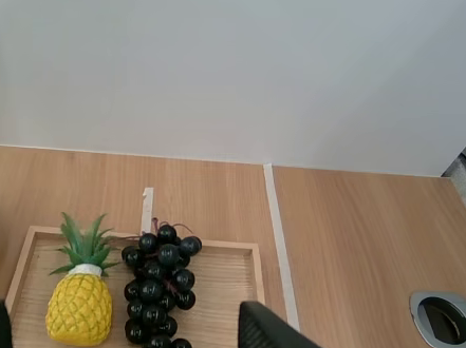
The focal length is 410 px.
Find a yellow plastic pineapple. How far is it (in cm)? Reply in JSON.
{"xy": [79, 306], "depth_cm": 36.1}
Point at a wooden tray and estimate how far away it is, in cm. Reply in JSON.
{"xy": [227, 271], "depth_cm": 45.9}
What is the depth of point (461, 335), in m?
0.438
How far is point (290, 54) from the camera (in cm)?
44.7
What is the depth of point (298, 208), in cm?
53.4
